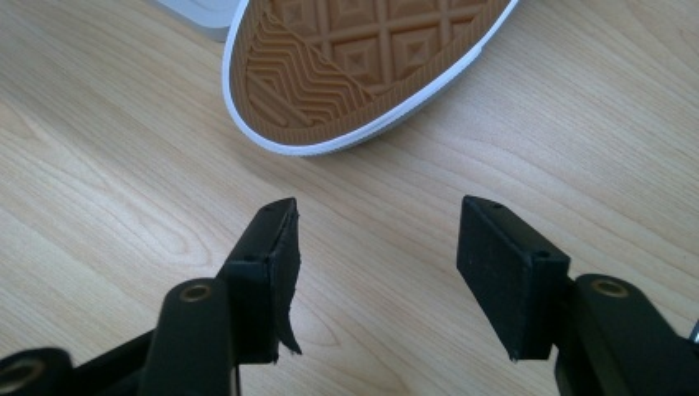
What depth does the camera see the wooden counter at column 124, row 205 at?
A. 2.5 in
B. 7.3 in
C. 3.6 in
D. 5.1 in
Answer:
B. 7.3 in
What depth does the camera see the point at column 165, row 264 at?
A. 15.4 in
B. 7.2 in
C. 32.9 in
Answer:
B. 7.2 in
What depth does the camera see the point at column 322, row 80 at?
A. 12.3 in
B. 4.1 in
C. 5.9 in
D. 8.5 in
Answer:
C. 5.9 in
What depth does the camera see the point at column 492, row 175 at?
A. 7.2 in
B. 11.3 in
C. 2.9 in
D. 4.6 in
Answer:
A. 7.2 in
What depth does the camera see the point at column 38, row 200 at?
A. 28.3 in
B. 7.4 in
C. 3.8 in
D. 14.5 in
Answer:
B. 7.4 in
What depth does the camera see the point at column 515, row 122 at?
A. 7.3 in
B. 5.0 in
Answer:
A. 7.3 in
